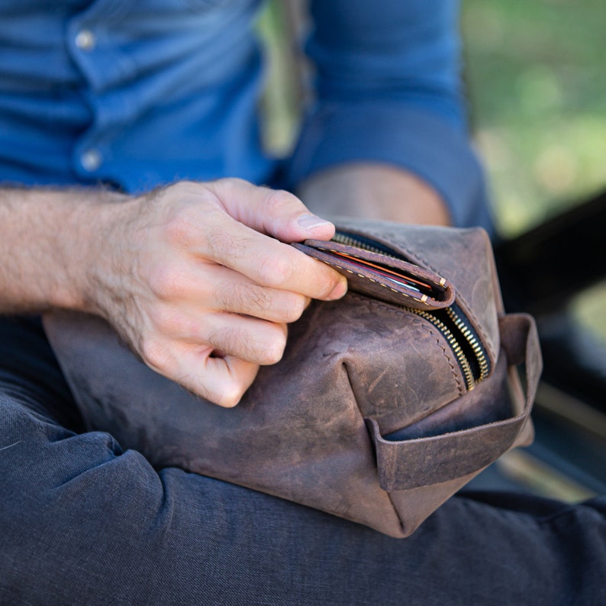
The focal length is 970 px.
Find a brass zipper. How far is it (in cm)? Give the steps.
Location: (439, 320)
Edge pixels: (340, 231), (488, 372)
Size in pixels = √((488 - 340)² + (372 - 231)²) = 204 px
Physical size ≈ 9.7 cm
Distance from the camera = focal length · physical size / size in pixels = 970 · 9.7 / 204 = 46.1 cm
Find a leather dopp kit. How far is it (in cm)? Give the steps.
Location: (342, 384)
Edge pixels: (86, 426), (536, 353)
Size in pixels = √((536 - 86)² + (426 - 353)²) = 456 px
Physical size ≈ 21.8 cm
Distance from the camera = focal length · physical size / size in pixels = 970 · 21.8 / 456 = 46.4 cm
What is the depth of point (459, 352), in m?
0.45
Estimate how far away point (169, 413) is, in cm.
49.0
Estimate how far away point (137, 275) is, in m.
0.48
